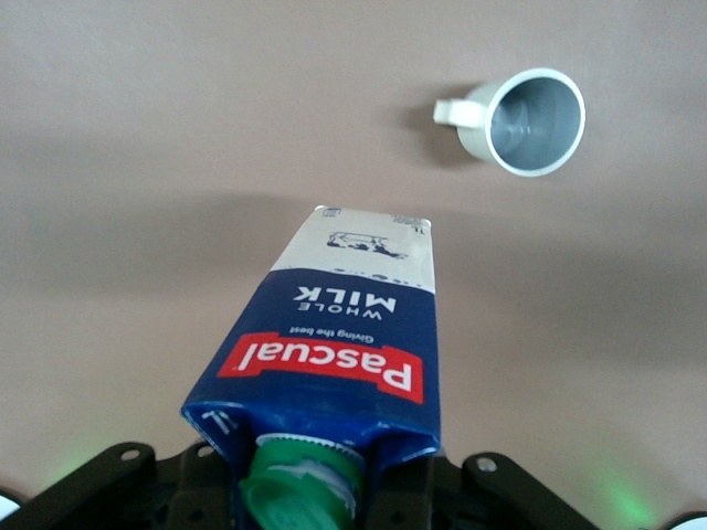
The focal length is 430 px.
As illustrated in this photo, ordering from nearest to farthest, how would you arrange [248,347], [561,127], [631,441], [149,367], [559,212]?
[248,347]
[561,127]
[559,212]
[149,367]
[631,441]

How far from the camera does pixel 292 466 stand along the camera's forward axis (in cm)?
10.3

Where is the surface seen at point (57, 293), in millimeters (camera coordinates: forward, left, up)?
(469, 331, -26)

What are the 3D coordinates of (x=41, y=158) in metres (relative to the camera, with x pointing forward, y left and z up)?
(0.419, 0.312, 0.110)

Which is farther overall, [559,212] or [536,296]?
[536,296]

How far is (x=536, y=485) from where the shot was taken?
102mm

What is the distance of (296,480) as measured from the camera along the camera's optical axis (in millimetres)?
101

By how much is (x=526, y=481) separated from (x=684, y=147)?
1.687 ft

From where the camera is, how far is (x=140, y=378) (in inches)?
20.25

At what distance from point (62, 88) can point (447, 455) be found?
619 millimetres

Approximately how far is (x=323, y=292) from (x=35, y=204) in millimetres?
433

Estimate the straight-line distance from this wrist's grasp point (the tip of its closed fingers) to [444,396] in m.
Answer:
0.422

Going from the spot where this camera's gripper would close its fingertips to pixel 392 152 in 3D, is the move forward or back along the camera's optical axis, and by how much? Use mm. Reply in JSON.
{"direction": "forward", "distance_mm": 279}

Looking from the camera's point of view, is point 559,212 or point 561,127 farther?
point 559,212

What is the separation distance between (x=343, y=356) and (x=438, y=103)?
13.62 inches

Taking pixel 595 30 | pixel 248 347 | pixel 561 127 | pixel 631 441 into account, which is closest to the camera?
pixel 248 347

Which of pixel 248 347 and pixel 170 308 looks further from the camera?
pixel 170 308

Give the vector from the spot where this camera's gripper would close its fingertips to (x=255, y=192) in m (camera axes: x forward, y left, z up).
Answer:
(0.282, 0.095, 0.143)

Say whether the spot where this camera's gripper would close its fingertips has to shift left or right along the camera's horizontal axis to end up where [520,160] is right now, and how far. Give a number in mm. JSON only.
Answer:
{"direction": "right", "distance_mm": 168}

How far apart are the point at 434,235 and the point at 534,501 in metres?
0.395

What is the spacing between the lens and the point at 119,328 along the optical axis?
48.9 centimetres

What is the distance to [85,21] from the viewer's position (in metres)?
0.382

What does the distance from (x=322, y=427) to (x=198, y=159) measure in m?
0.393

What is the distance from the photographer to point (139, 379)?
20.24 inches

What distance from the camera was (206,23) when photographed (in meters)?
0.390

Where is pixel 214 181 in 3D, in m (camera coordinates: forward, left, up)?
(0.440, 0.146, 0.091)

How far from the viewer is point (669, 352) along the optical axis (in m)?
0.558
